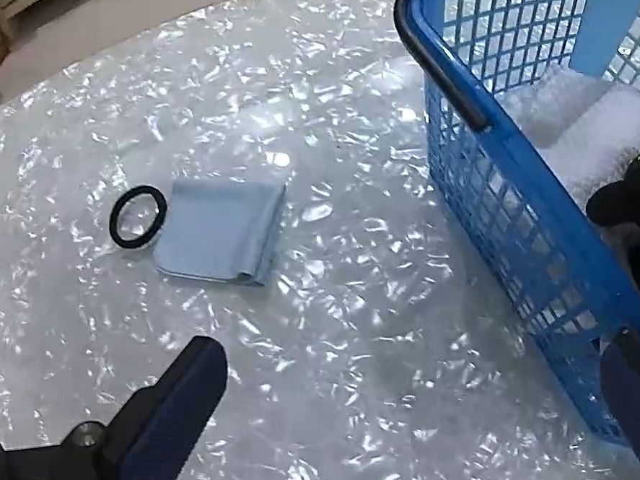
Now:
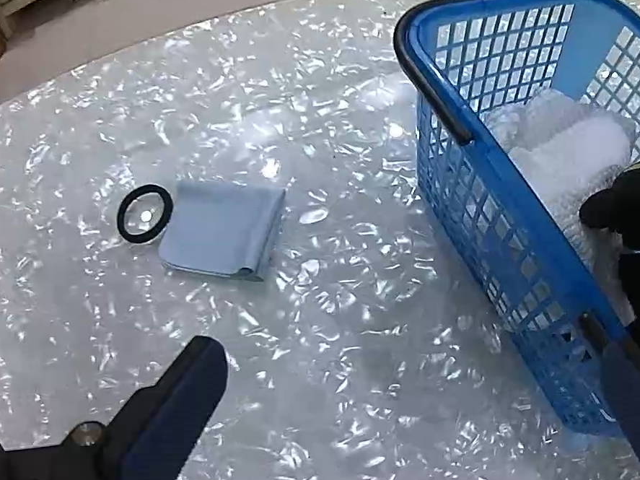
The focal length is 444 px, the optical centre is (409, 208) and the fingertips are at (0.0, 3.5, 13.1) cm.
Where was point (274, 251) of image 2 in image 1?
[275, 252]
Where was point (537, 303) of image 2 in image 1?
[565, 307]
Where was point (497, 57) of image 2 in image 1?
[511, 32]
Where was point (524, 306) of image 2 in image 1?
[550, 310]
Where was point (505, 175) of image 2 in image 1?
[524, 160]
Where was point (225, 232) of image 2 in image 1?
[222, 234]
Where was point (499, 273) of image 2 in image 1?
[521, 271]
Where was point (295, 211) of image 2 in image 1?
[297, 208]
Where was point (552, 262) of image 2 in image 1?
[580, 256]
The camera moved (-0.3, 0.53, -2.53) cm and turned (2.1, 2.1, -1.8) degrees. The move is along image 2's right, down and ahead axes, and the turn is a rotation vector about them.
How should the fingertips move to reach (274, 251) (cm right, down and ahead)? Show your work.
Same point in image 1: (275, 252)
Lens distortion: small
With the camera's turn undone = (275, 252) rotated by (-2.1, -2.1, 1.8) degrees = (255, 265)
Shift in x = 255 - 274 = -19 px
Pixels from centre = 255 - 409 = -154 px
Depth = (focal length · move right - pixels from centre · move ahead) / shift = (444 · (-0.3) - (-154) · (-2.53)) / (-19) = (-133.2 - 389.62) / (-19) = -522.82 / (-19) = 27.5 cm
Right of the camera ≈ -8.7 cm
Down from the camera ≈ 2.7 cm
Offset = (right, down, depth) - fingertips = (-8.7, 2.7, 27.5) - (0.0, 3.5, 13.1) = (-8.7, -0.8, 14.4) cm
Between the fingers? no
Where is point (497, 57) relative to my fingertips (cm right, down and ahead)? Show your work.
Same point in image 1: (511, 32)
Lens distortion: too large to triangulate
Depth by eye ≈ 26.7 cm
Right of the camera ≈ 5.6 cm
Down from the camera ≈ -9.6 cm
Offset = (right, down, depth) - fingertips = (5.6, -9.6, 26.7) - (0.0, 3.5, 13.1) = (5.6, -13.1, 13.6) cm
Between the fingers? no
